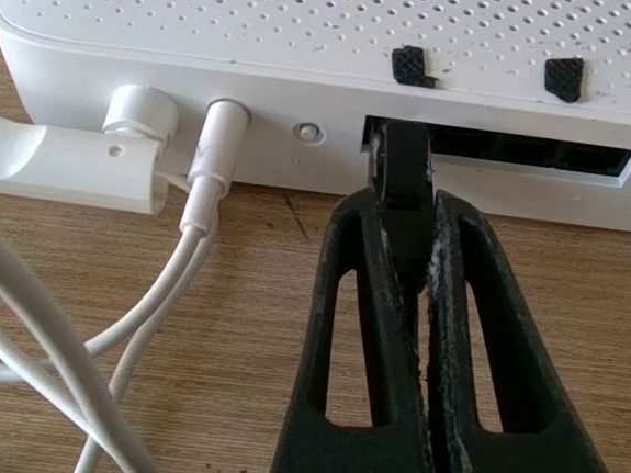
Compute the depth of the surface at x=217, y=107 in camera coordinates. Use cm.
14.9 cm.

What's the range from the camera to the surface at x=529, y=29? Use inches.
Close to 6.0 in.

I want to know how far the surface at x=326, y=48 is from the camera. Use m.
Estimated at 0.147 m.

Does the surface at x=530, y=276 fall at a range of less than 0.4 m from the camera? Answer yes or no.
yes

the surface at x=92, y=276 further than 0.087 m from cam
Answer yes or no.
yes

